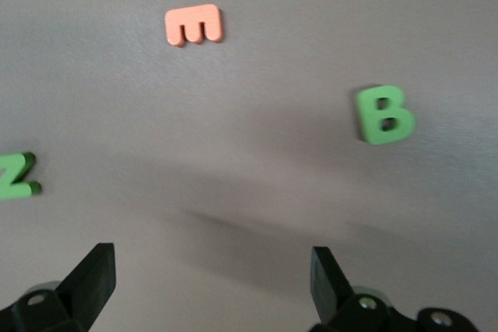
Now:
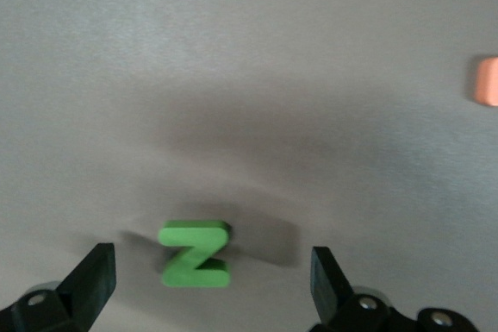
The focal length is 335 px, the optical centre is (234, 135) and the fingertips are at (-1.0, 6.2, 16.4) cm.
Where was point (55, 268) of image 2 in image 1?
out of view
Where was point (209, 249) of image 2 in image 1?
[16, 170]
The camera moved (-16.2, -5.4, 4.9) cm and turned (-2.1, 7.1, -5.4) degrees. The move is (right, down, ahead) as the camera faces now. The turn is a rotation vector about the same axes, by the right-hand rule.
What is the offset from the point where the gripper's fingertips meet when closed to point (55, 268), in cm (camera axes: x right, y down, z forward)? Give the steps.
Match in image 1: out of view, so can't triangulate
Depth by eye ≈ 16.3 cm
Right of the camera = (x - centre x) * depth / focal length = (55 - 234) * 16.3 / 335 = -8.7 cm
Down from the camera = (y - centre y) * depth / focal length = (268 - 135) * 16.3 / 335 = 6.5 cm
From the fingertips = (right, down, depth) - fingertips = (-8.7, 6.5, 16.3) - (-1.0, 6.2, 16.4) = (-7.7, 0.3, -0.1) cm
Would the fingertips close on that exact spot? no
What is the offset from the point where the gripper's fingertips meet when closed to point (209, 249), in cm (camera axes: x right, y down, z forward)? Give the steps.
Match in image 1: (16, 170)
Lens distortion: small
Without the rotation = (16, 170) rotated by (2.1, -7.1, 5.4) degrees = (-50, 136)
Shift in x = -50 - 209 = -259 px
Pixels from centre = -50 - 234 = -284 px
Depth = (focal length * move right - pixels from centre * move ahead) / shift = (335 * (-16.2) - (-284) * 4.9) / (-259) = (-5427 - (-1391.6)) / (-259) = -4035.4 / (-259) = 15.6 cm
Right of the camera = (x - centre x) * depth / focal length = (209 - 234) * 15.6 / 335 = -1.2 cm
Down from the camera = (y - centre y) * depth / focal length = (249 - 135) * 15.6 / 335 = 5.3 cm
From the fingertips = (right, down, depth) - fingertips = (-1.2, 5.3, 15.6) - (-1.0, 6.2, 16.4) = (-0.2, -0.9, -0.8) cm
Would the fingertips close on that exact spot? yes
